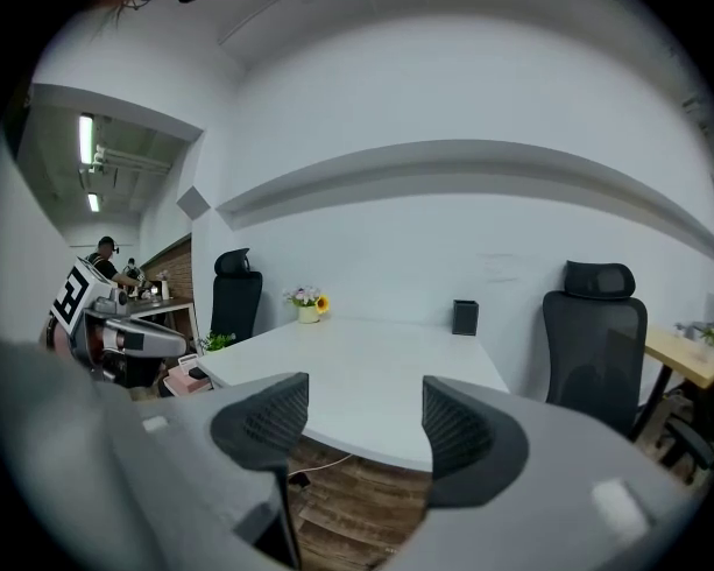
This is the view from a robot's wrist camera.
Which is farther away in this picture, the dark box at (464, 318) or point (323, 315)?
Point (323, 315)

